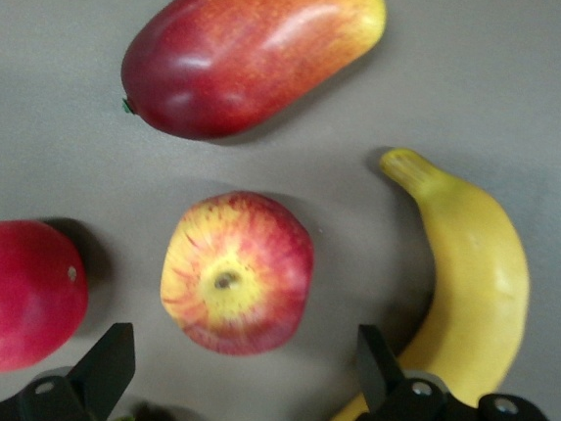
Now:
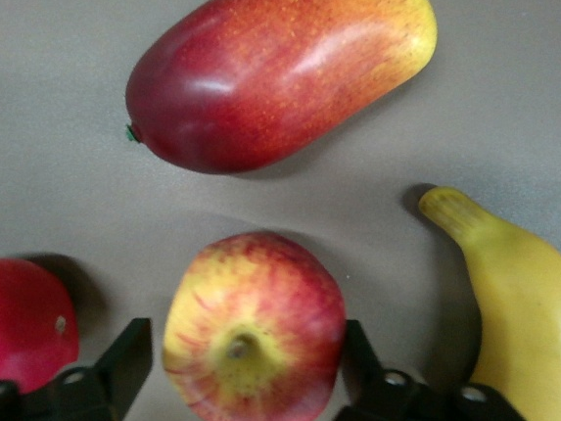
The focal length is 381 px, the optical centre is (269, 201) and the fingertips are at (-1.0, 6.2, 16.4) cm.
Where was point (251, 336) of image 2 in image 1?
[234, 272]
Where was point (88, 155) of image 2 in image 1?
[90, 129]
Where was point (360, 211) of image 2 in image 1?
[330, 172]
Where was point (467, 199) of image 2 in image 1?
[419, 157]
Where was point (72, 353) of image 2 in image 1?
[83, 299]
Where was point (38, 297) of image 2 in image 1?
[52, 249]
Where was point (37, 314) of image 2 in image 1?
[51, 264]
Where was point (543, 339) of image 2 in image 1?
[480, 272]
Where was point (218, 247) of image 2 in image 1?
[207, 201]
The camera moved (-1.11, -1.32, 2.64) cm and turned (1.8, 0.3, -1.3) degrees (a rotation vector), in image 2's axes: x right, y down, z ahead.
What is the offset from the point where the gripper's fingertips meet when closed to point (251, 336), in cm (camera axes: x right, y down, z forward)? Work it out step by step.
Same point in image 1: (234, 272)
Lens distortion: small
Without the rotation = (234, 272) rotated by (-1.8, -0.3, 1.3) degrees = (230, 284)
Parallax in y = 284 − 336 = -52 px
Pixels from centre = 284 − 201 = 83 px
Depth = (focal length × move down − pixels from centre × move ahead) ÷ parallax = (381 × (-1.32) − 83 × 2.64) ÷ (-52) = (-502.92 − 219.12) ÷ (-52) = -722.04 ÷ (-52) = 13.9 cm
Right of the camera = (x − centre x) × depth ÷ focal length = (251 − 269) × 13.9 ÷ 381 = -0.7 cm
Down from the camera = (y − centre y) × depth ÷ focal length = (336 − 201) × 13.9 ÷ 381 = 4.9 cm
From the fingertips = (right, down, depth) − fingertips = (-0.7, 4.9, 13.9) − (-1.0, 6.2, 16.4) = (0.3, -1.3, -2.5) cm
Between the fingers? maybe
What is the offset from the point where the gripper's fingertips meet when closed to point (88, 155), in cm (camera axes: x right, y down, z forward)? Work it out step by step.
Same point in image 1: (90, 129)
Lens distortion: small
Without the rotation = (90, 129) rotated by (-1.8, -0.3, 1.3) degrees = (90, 137)
Parallax in y = 137 − 155 = -18 px
Pixels from centre = 137 − 201 = -64 px
Depth = (focal length × move down − pixels from centre × move ahead) ÷ parallax = (381 × (-1.32) − (-64) × 2.64) ÷ (-18) = (-502.92 − (-168.96)) ÷ (-18) = -333.96 ÷ (-18) = 18.6 cm
Right of the camera = (x − centre x) × depth ÷ focal length = (88 − 269) × 18.6 ÷ 381 = -8.8 cm
Down from the camera = (y − centre y) × depth ÷ focal length = (155 − 201) × 18.6 ÷ 381 = -2.2 cm
From the fingertips = (right, down, depth) − fingertips = (-8.8, -2.2, 18.6) − (-1.0, 6.2, 16.4) = (-7.8, -8.4, 2.2) cm
Between the fingers? no
